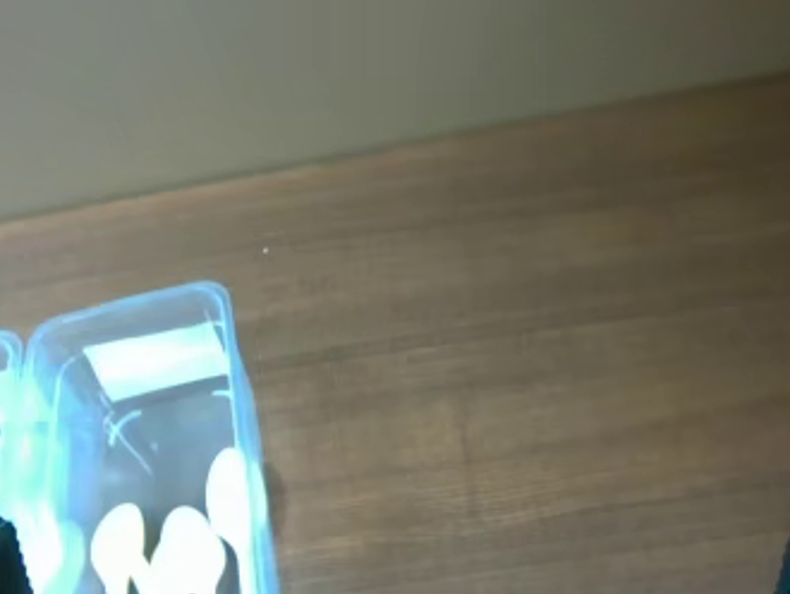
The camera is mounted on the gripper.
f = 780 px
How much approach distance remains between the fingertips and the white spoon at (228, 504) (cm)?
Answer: 32.1 cm more.
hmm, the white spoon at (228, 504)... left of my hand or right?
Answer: The answer is left.
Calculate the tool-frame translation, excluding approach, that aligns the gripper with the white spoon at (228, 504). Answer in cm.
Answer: Go 11.3 cm to the left and 27.1 cm down.
